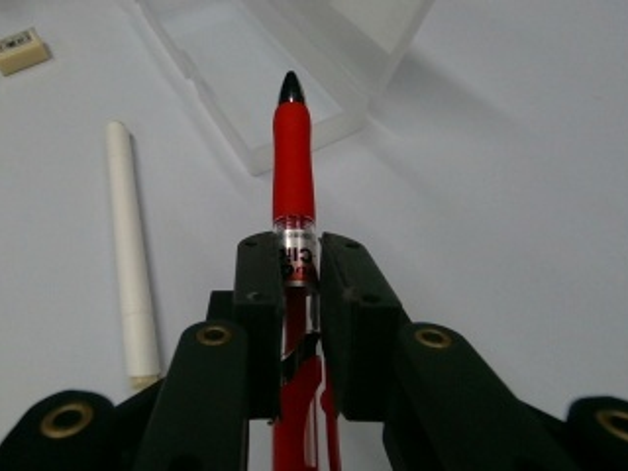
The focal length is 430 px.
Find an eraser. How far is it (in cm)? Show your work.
Location: (20, 52)
Edge pixels: (12, 36), (24, 67)
Size in the image = sqrt((24 - 12)^2 + (67 - 36)^2) = 33 px
True size ≈ 2.3 cm
Distance from the camera = focal length * true size / size in the image = 430 * 2.3 / 33 = 30.0 cm
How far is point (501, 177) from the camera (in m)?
0.210
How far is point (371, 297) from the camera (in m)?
0.072
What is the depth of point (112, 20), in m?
0.311
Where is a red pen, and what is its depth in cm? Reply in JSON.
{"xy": [293, 430], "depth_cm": 8.2}
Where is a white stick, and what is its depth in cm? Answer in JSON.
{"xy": [132, 269], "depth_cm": 19.0}
